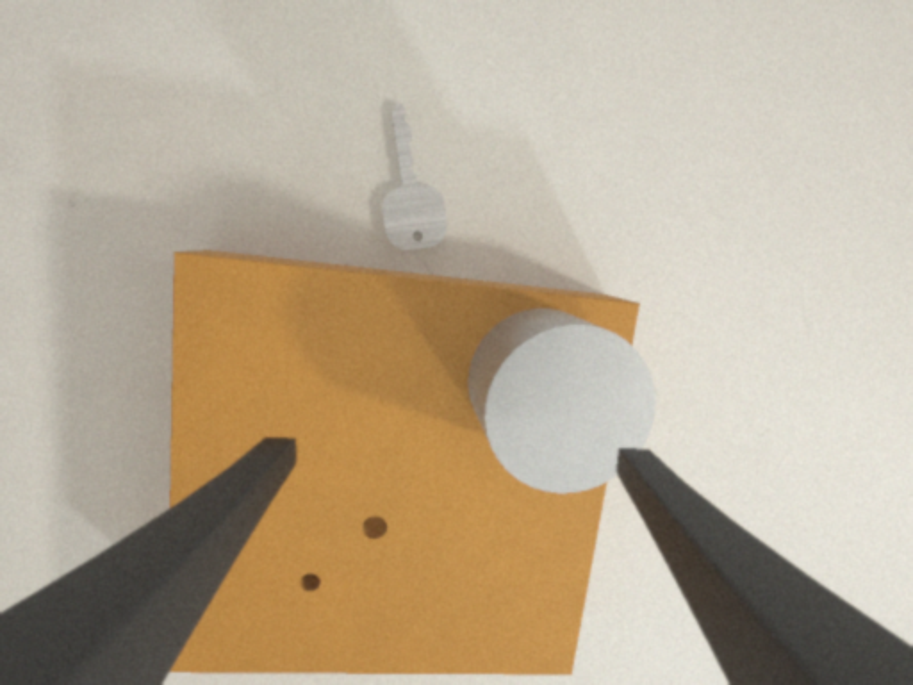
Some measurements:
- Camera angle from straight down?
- 13°
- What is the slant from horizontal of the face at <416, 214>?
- 0°
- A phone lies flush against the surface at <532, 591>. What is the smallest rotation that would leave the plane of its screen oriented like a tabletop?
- 0°
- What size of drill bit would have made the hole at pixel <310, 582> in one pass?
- 0.007 m
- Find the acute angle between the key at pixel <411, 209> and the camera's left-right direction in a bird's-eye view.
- 83°
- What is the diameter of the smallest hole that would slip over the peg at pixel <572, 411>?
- 0.051 m
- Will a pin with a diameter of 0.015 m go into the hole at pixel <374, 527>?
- no
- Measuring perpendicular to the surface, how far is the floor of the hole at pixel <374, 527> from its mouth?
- 0.006 m
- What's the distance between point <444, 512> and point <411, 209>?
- 0.113 m
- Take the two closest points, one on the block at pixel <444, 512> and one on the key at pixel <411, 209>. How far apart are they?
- 0.008 m
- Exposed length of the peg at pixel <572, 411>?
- 0.035 m
